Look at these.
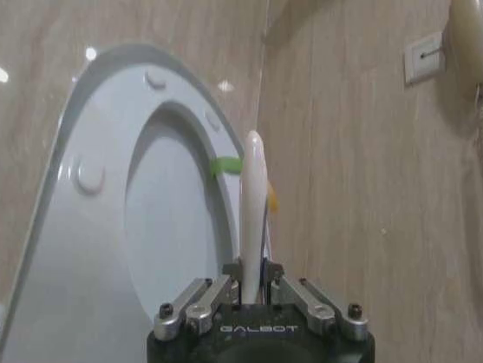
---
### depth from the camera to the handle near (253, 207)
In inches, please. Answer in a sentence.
It's about 7.8 inches away.

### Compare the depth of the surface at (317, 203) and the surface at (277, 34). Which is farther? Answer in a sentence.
My answer is the surface at (277, 34).

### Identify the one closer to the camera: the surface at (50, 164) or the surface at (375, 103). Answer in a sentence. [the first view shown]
The surface at (50, 164) is closest.

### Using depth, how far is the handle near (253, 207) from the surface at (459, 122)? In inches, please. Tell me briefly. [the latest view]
About 26.8 inches.

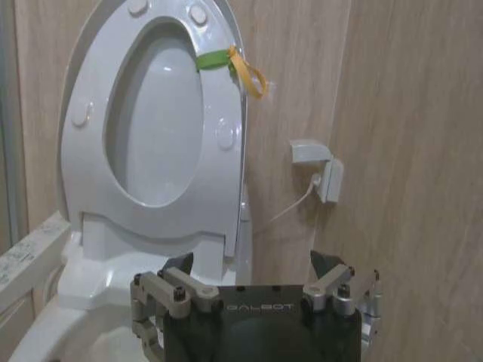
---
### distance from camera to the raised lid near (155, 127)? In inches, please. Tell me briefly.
Looks like 22.3 inches.

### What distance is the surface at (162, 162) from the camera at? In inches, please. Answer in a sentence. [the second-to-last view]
The camera is 20.6 inches from the surface at (162, 162).

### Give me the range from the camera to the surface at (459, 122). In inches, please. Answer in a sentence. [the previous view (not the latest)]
It's about 25.6 inches away.

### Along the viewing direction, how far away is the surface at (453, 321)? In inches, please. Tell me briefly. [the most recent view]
Depth: 13.2 inches.

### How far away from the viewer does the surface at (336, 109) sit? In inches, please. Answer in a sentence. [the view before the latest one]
It's roughly 35.8 inches from the lens.

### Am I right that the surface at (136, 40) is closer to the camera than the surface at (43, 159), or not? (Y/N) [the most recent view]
Y.

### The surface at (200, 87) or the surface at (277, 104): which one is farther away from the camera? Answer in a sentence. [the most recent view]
The more distant is the surface at (277, 104).

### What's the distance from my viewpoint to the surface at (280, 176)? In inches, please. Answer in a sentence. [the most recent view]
The camera is 35.4 inches from the surface at (280, 176).

